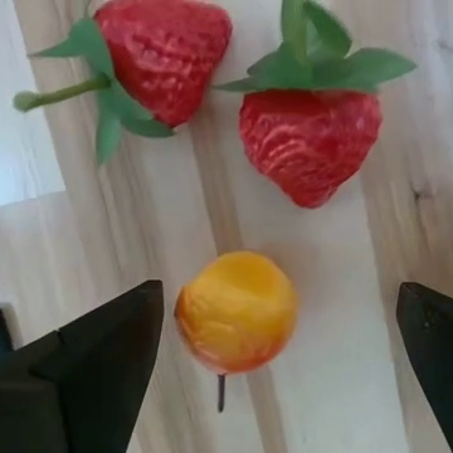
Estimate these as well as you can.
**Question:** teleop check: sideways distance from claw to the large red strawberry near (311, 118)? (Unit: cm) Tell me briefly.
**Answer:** 0.3 centimetres right, roughly.

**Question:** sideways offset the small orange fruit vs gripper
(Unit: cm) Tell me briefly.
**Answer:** 1.2 centimetres left.

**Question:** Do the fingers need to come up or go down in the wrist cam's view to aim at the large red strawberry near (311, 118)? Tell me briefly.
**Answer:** The gripper should go up.

